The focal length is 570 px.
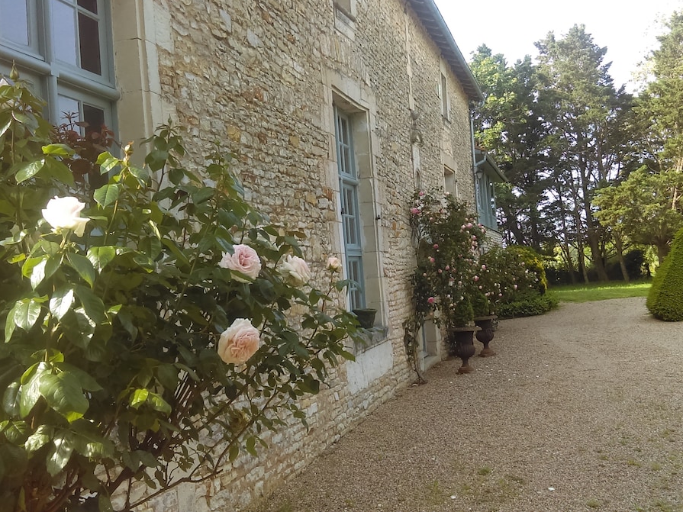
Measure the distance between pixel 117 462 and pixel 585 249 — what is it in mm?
31090

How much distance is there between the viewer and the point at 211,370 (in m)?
1.91

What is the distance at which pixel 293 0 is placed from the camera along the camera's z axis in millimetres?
4845

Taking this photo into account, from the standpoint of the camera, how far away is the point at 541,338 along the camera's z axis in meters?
9.80

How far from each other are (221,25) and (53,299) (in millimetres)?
2943

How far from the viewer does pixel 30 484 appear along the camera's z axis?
1.72 m

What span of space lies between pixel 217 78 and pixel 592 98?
25.9 metres

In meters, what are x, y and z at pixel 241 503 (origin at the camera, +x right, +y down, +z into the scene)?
(-0.60, 1.50, 3.51)

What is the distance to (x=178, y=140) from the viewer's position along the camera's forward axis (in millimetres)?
2172

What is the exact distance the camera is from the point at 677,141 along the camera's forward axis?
22147 millimetres

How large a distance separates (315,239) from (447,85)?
7.84m

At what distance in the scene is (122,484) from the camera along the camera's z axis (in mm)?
2703

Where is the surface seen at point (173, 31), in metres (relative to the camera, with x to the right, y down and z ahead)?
(-0.96, -1.30, 3.38)

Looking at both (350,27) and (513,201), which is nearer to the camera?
(350,27)

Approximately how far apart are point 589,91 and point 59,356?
28.4 m

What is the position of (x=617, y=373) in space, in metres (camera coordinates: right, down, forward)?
(3.36, 1.43, 6.71)

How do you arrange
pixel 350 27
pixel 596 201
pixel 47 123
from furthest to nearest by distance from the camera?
1. pixel 596 201
2. pixel 350 27
3. pixel 47 123

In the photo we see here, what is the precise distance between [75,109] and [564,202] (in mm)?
26143

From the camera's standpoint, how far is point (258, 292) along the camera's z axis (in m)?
2.06

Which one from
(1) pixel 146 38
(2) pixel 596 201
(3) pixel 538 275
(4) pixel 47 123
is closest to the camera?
(4) pixel 47 123

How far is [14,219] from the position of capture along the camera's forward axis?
1611 millimetres

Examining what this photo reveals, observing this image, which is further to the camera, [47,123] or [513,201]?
[513,201]

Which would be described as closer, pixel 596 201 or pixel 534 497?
pixel 534 497
